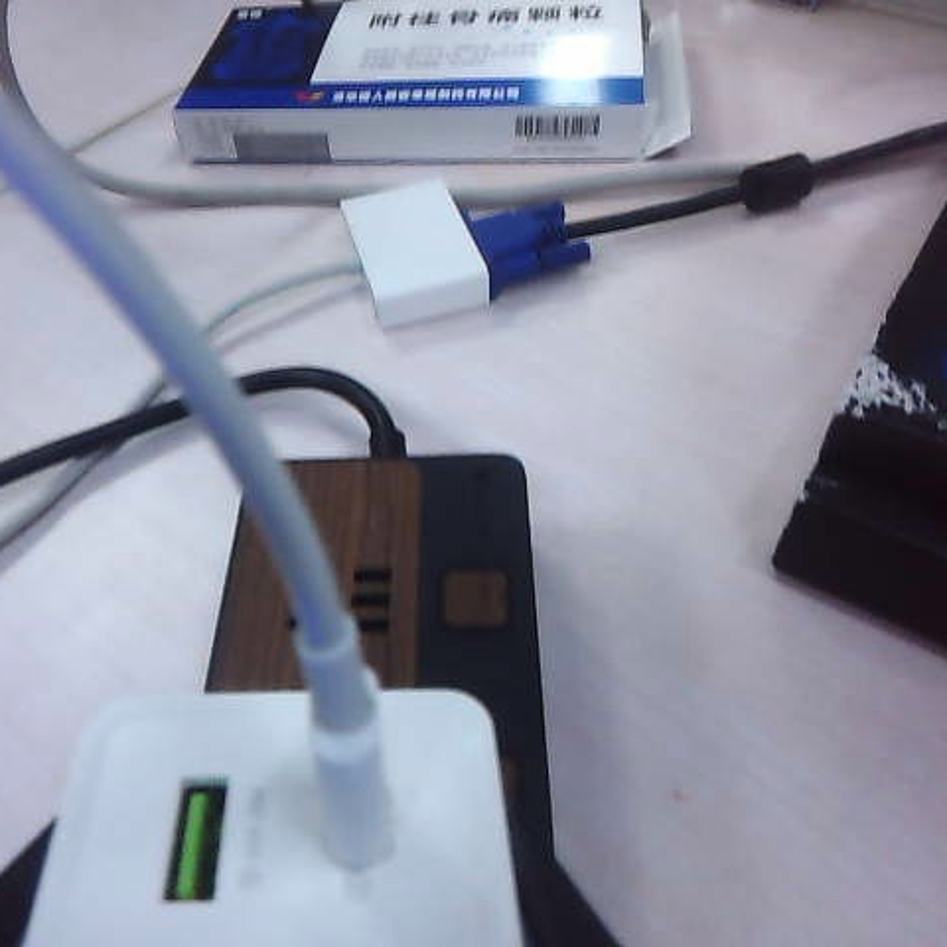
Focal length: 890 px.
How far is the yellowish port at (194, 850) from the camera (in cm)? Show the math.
Real size ~ 1.1 cm
Edges: (188, 901), (203, 779)
Size in the image = sqrt((203 - 188)**2 + (901 - 779)**2) = 123 px
Distance from the camera = focal length * real size / size in the image = 890 * 1.1 / 123 = 8.0 cm
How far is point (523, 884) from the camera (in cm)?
8.6
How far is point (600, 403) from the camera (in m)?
0.276
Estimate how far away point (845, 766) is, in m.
0.200
